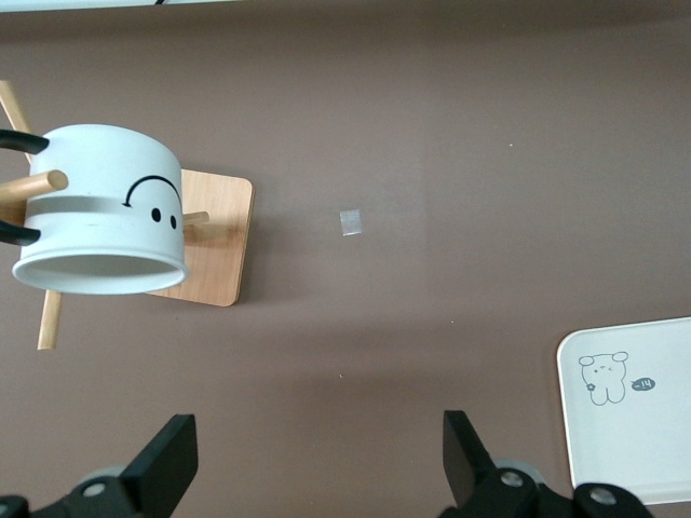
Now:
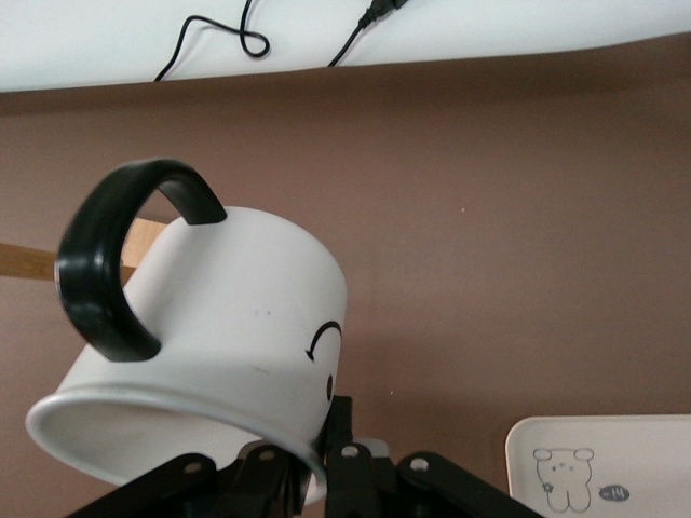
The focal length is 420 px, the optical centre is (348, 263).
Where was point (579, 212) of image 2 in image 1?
[615, 142]
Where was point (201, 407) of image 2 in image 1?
moved
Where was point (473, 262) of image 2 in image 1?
[521, 195]
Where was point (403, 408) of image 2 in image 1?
[463, 334]
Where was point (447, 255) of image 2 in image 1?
[497, 189]
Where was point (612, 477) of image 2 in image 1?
[642, 372]
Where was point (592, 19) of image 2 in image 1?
out of view
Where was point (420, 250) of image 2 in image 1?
[471, 186]
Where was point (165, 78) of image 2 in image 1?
[166, 2]
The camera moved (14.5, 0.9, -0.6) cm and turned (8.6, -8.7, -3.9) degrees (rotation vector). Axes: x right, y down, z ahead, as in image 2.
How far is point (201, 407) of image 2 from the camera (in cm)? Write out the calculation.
In image 1: it moved, so can't triangulate
Estimated depth ≈ 10.0 cm
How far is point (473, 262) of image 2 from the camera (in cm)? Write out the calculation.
In image 1: (521, 195)
Lens distortion: small
With the camera's turn undone = (521, 195) rotated by (-8.6, 8.7, 3.9) degrees = (601, 271)
Parallax in x = 601 − 473 = 128 px
Pixels from centre = 601 − 348 = 253 px
Depth = (focal length × move right − pixels from centre × move ahead) / parallax = (420 × 14.5 − 253 × (-0.6)) / 128 = (6090 − (-151.8)) / 128 = 6241.8 / 128 = 48.8 cm
